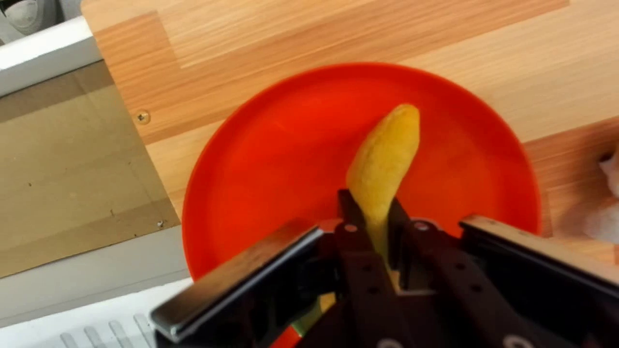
Between the carrot toy near <384, 154> and the spot at pixel <290, 133>, the one lying at greater depth is the spot at pixel <290, 133>.
The distance between the lens and the spot at pixel <183, 80> is 204 mm.
The distance between the lens and the spot at pixel <483, 277> is 94 mm.
Judging by eye, the spot at pixel <416, 43> is 197 mm from the camera.
The carrot toy near <384, 154> lies at a distance from the spot at pixel <290, 133> of about 66 mm.
The estimated distance from the spot at pixel <183, 80> to the spot at pixel <285, 155> is 73 mm.
